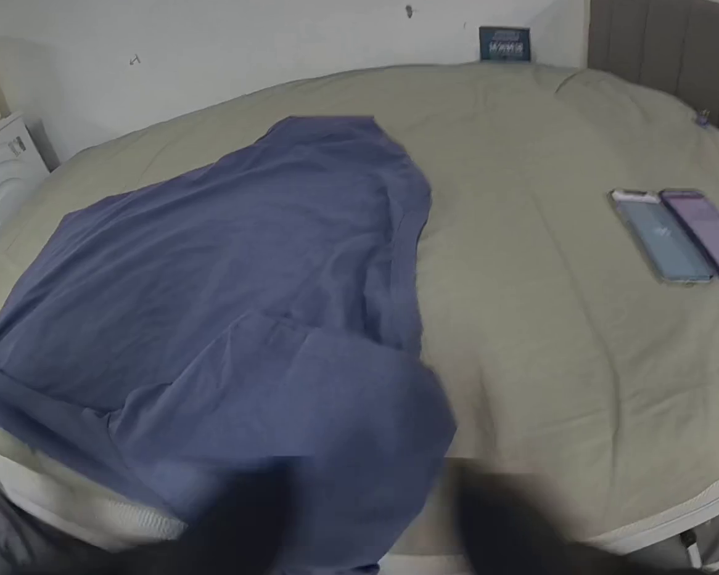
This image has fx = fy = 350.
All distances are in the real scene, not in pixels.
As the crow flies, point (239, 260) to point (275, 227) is 5.0 cm.
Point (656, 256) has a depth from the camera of 24.5 cm.
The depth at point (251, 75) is 101.5 cm.
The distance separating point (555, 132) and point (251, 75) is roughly 100.1 cm.
